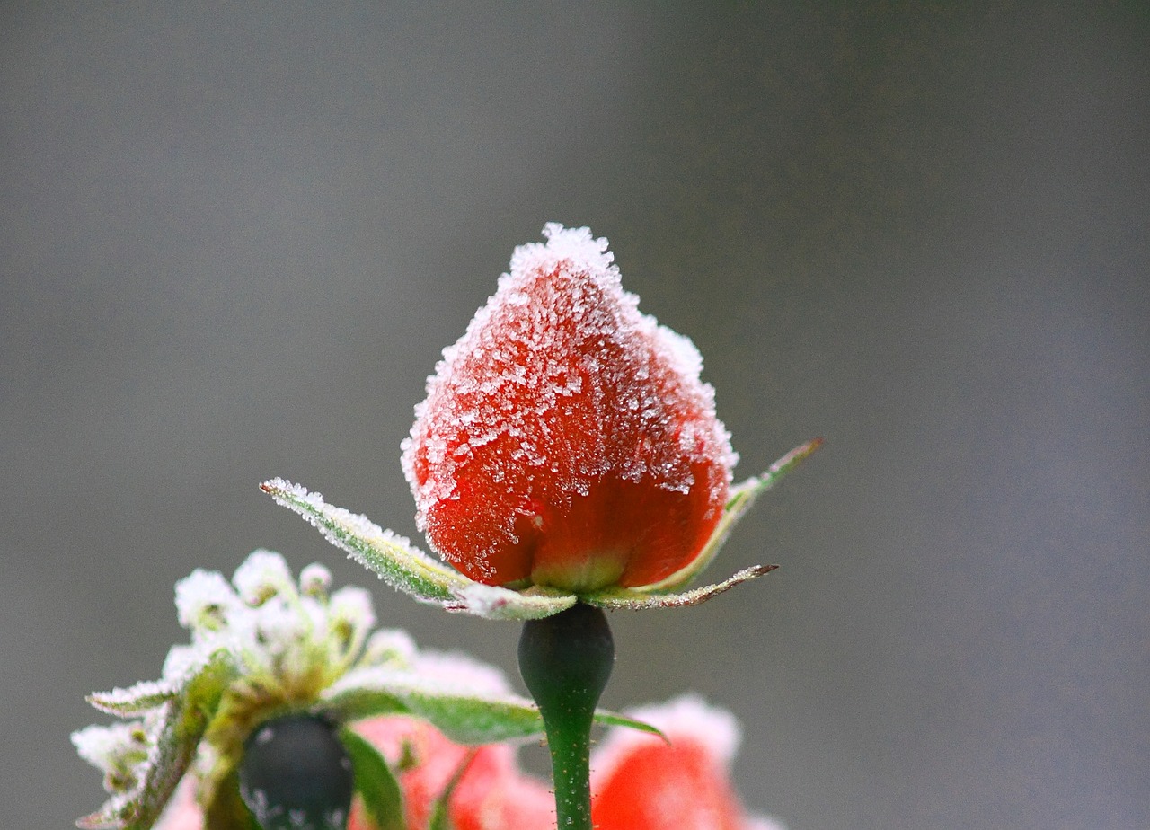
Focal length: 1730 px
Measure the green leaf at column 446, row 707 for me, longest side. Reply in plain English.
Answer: 1.1in, roughly.
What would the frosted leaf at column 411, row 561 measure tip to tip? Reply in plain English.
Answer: Probably 1.0in.
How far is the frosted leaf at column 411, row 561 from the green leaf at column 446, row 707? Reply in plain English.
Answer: Best guess: 0.8in.
